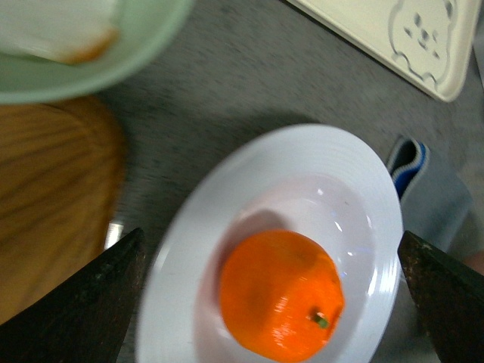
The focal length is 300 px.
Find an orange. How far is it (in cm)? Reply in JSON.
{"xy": [281, 296], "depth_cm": 14.3}
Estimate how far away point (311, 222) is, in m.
0.204
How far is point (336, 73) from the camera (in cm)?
22.4
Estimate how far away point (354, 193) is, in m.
0.207
